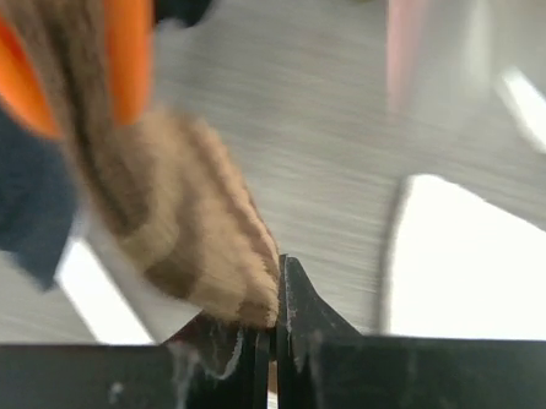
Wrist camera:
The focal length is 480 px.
Identify whichever of the spot at (504, 148) and the spot at (313, 222) lies farther from the camera. Reply in plain English.
Answer:
The spot at (504, 148) is further away.
the spot at (203, 328) vs the spot at (198, 43), which is further away
Reply in plain English.
Answer:
The spot at (198, 43), I'd say.
Distance of the spot at (313, 222) relative to the spot at (504, 148)? In centimetres, please. Reply in plain English.
Answer:
Around 24.9 cm.
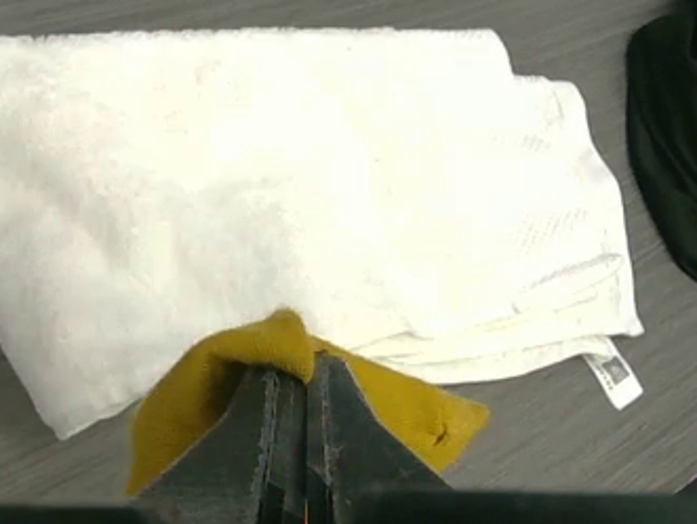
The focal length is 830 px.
Identify whichever of the spot at (81, 253) and the spot at (565, 430) lies farther from the camera. Reply in plain English.
Answer:
The spot at (565, 430) is further away.
the spot at (148, 360) vs the spot at (255, 407), which is further away
Reply in plain English.
Answer:
The spot at (148, 360), I'd say.
Distance of the spot at (255, 407) relative to the spot at (148, 360)? In centimetres, please. Reply in plain English.
Answer:
Around 24.7 cm.
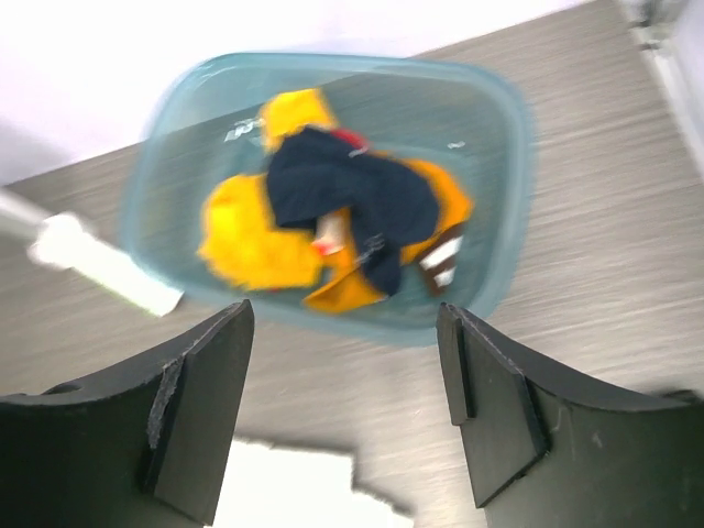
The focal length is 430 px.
Identify whichever of the spot at (503, 153) and the spot at (502, 340) lies farther from the camera. Reply in plain English.
Answer:
The spot at (503, 153) is further away.
the spot at (428, 278) vs the spot at (194, 442), which is further away
Reply in plain English.
Answer:
The spot at (428, 278), I'd say.
Distance of the spot at (194, 442) relative to the spot at (502, 340)? In centimetres, please. Reply in plain English.
Answer:
Around 7.8 cm.
